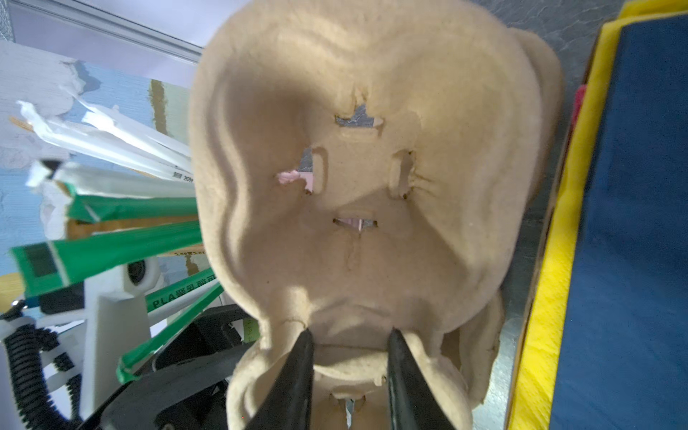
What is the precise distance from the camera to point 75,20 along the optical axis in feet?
1.55

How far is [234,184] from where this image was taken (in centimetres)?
7.8

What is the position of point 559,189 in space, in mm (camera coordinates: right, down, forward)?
(91, -7, 104)

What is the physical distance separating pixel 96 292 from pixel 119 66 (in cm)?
64.0

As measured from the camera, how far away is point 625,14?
83 mm

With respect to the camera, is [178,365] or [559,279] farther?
[178,365]

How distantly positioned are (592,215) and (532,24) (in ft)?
0.40

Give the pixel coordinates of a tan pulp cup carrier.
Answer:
(372,167)

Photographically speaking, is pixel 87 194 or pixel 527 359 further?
pixel 527 359

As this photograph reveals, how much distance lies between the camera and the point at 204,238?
83 mm

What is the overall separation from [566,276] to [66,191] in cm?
19.4

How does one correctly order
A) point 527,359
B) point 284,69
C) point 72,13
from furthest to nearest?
point 72,13 → point 527,359 → point 284,69

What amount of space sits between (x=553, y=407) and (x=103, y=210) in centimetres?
20.3

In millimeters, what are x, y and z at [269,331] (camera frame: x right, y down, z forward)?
(-31, 46, 95)

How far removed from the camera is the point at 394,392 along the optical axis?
7.2 cm

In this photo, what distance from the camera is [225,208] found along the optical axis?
0.08 m

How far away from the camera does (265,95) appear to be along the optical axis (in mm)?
74

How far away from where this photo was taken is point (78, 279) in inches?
3.23
